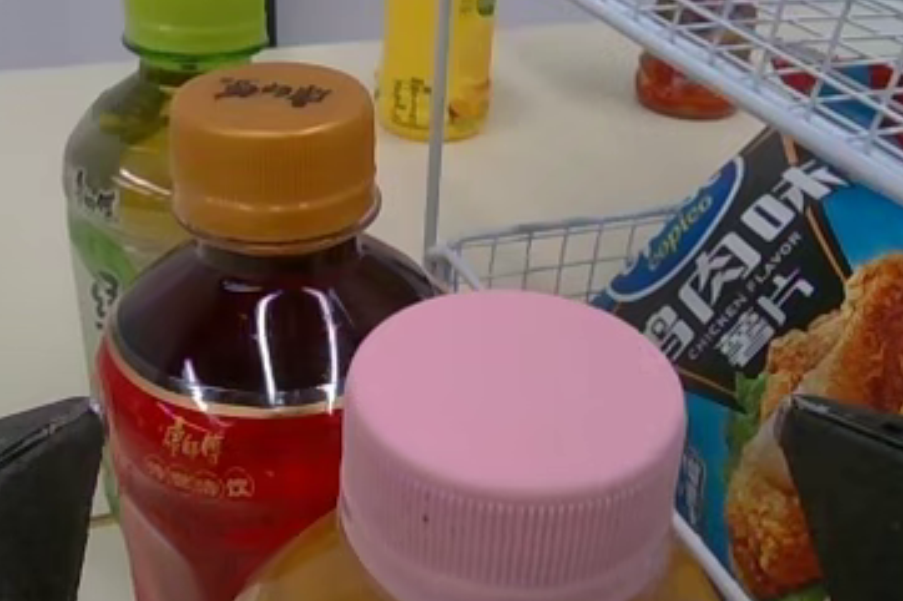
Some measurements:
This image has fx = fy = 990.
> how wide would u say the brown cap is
29 millimetres.
